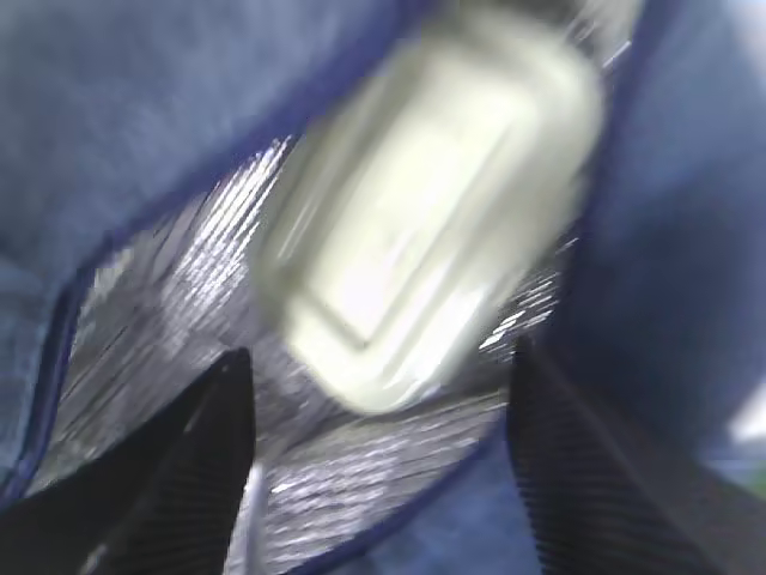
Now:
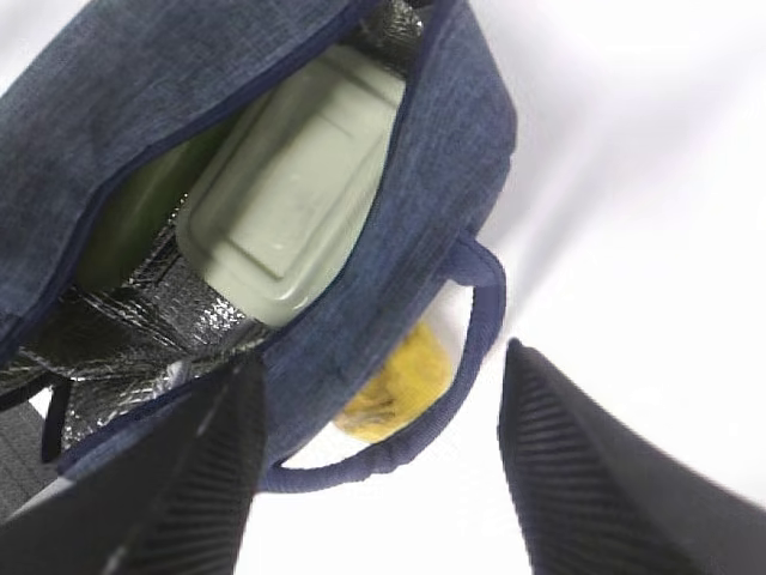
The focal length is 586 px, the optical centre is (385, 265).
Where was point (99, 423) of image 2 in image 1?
hidden
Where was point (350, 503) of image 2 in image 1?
out of view
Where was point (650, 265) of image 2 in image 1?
out of view
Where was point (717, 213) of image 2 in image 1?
out of view
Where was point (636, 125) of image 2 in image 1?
out of view
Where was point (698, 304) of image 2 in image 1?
out of view
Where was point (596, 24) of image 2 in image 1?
out of view
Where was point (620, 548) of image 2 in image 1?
on the gripper
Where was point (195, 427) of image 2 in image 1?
on the gripper
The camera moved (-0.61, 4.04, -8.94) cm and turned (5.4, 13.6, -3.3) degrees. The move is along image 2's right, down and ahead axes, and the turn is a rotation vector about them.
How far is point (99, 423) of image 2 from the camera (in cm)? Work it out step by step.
In image 1: hidden, so can't triangulate
Depth ≈ 26.2 cm
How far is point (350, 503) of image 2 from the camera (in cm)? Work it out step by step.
In image 1: out of view, so can't triangulate
Depth ≈ 35.9 cm
